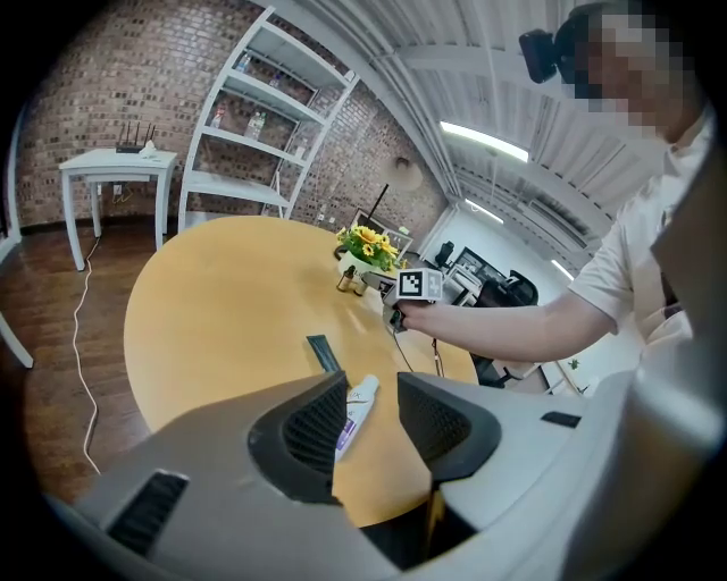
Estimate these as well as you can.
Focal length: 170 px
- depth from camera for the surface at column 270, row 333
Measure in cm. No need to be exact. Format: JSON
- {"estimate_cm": 27}
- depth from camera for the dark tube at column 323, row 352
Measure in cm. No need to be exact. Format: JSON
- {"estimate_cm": 28}
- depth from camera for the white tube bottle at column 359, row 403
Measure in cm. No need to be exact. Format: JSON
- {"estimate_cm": 21}
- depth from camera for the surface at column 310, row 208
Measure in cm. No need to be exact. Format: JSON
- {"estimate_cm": 237}
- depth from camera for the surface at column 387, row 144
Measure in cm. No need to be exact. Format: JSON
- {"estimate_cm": 243}
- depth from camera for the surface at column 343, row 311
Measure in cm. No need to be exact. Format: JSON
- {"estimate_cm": 42}
